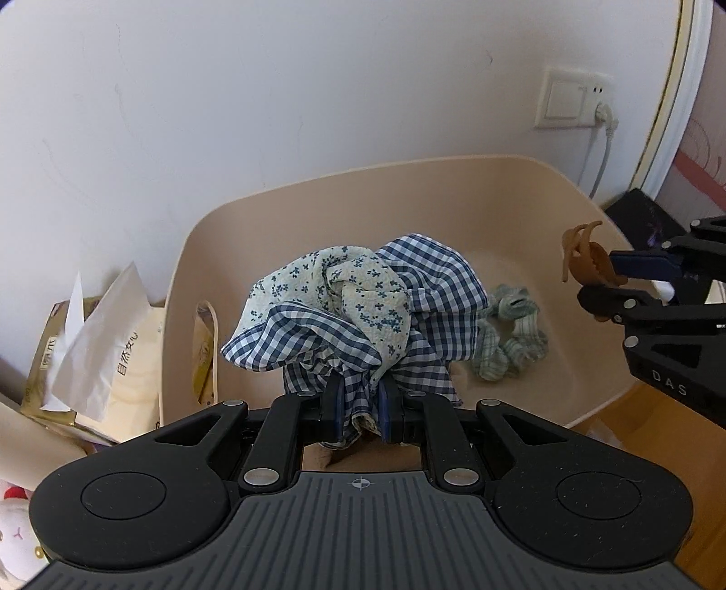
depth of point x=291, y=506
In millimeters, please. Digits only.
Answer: 53
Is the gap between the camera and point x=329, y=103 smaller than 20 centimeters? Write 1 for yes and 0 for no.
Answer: 0
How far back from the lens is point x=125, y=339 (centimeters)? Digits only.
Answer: 21.9
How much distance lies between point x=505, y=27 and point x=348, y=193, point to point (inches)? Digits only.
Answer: 8.3
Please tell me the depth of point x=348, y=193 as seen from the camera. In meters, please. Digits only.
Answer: 0.235
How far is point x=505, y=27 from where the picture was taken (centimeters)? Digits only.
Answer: 20.3
